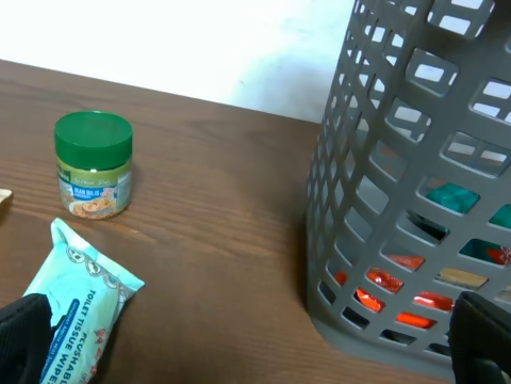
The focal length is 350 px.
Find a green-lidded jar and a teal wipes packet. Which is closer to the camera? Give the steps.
Green-lidded jar: pixel (93, 132), depth ≈ 29.7 cm
Teal wipes packet: pixel (87, 286), depth ≈ 22.4 cm
Depths: 22.4 < 29.7
Closer: teal wipes packet
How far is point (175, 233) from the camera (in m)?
0.34
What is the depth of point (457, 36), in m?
0.14
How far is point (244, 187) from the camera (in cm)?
42.5
